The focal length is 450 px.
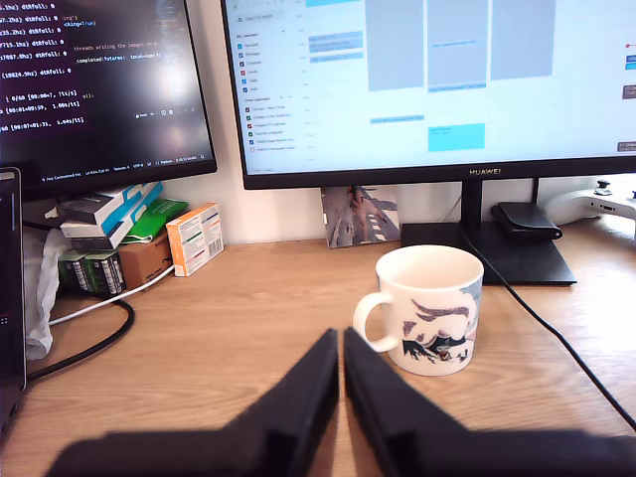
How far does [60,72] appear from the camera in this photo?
485 millimetres

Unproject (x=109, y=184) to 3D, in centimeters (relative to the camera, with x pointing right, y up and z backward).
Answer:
(-25.2, 6.3, -53.8)

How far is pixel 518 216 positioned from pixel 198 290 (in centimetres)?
41.3

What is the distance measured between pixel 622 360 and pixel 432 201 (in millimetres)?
337

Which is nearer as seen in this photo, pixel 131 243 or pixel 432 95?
pixel 432 95

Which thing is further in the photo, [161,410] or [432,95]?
[432,95]

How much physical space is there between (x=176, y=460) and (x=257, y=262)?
0.561 meters

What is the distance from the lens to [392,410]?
0.084 metres

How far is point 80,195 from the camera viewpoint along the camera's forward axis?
54.5cm

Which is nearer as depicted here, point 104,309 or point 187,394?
point 187,394

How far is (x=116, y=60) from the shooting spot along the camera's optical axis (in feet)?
1.669

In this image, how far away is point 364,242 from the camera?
62.7cm

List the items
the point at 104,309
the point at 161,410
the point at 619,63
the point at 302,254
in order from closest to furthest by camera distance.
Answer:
the point at 161,410 < the point at 619,63 < the point at 104,309 < the point at 302,254

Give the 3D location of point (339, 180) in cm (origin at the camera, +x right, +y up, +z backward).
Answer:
(2.1, 6.5, -51.2)

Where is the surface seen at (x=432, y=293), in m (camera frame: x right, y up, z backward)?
(0.079, -0.040, -0.321)

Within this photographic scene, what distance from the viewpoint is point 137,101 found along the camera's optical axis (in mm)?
530

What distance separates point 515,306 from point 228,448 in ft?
1.419

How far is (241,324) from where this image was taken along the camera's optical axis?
18.22 inches

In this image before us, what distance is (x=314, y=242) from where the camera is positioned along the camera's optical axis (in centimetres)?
65.3

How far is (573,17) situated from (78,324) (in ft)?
1.946

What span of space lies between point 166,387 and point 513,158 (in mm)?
402

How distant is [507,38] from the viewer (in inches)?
17.12

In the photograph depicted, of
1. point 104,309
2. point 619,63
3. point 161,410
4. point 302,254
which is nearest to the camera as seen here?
point 161,410
